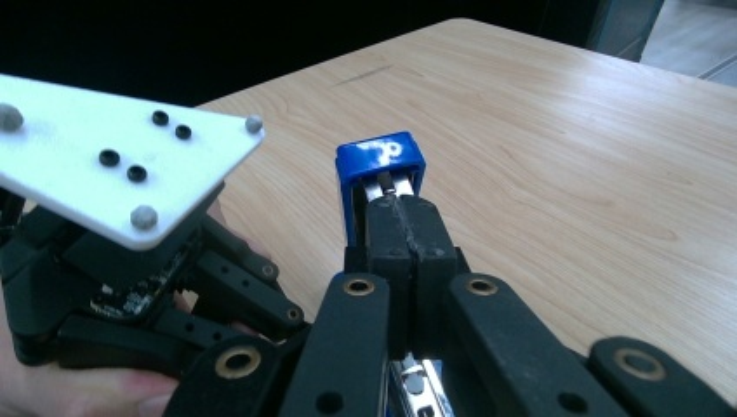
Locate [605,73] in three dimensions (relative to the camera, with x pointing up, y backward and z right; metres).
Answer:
(0.147, -0.411, 0.261)

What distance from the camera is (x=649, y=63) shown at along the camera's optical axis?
1.75 metres

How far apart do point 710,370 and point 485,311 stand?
0.632 feet

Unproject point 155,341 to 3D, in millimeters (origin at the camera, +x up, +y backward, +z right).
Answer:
(-42, -118, -67)

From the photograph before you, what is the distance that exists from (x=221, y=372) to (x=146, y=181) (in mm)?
78

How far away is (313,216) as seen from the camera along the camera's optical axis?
0.913 feet

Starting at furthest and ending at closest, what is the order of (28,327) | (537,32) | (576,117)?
(537,32), (576,117), (28,327)

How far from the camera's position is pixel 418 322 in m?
0.08

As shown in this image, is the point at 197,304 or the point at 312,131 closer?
the point at 197,304

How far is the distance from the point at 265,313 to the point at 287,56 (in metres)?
0.73

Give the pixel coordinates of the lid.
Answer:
(379, 160)

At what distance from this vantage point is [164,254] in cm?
12.5

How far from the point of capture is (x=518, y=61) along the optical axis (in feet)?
1.48

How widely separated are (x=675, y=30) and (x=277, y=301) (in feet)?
8.77

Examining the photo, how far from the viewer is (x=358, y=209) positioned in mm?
128

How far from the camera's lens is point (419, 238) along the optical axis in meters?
0.08

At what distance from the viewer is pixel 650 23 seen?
160.7 cm

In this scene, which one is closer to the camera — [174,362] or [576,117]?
[174,362]
